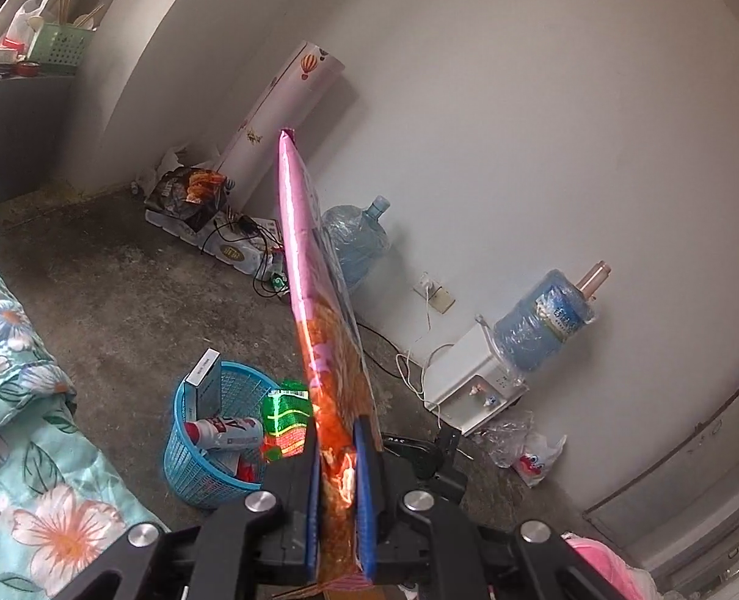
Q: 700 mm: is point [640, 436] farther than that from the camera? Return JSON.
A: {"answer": true}
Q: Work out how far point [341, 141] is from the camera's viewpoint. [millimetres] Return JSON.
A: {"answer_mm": 1388}
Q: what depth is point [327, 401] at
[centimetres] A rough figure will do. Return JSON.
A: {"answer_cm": 10}
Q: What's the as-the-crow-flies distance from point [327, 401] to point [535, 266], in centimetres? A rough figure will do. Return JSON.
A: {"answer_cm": 155}
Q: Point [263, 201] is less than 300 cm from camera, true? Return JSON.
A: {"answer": true}
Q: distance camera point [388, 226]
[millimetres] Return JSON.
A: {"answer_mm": 1498}
